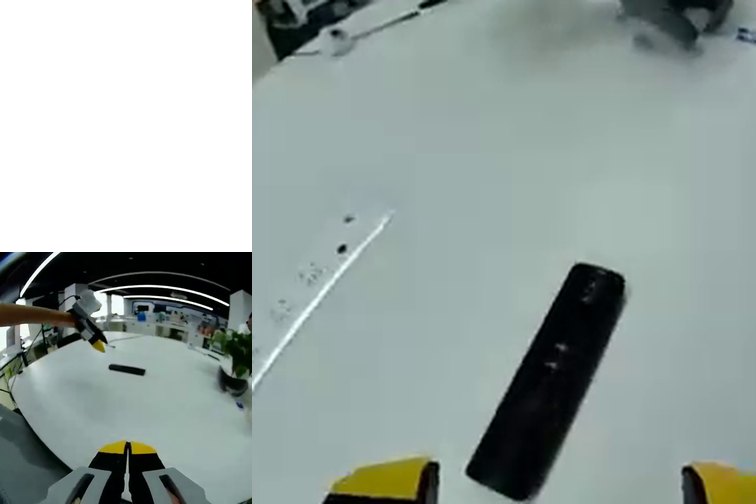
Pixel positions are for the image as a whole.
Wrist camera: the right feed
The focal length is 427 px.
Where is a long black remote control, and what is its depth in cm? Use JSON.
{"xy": [549, 379], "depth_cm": 23.2}
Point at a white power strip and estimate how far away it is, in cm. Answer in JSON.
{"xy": [293, 323], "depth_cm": 28.5}
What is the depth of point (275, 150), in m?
0.442
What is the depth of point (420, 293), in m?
0.290
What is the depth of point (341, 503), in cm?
7.4
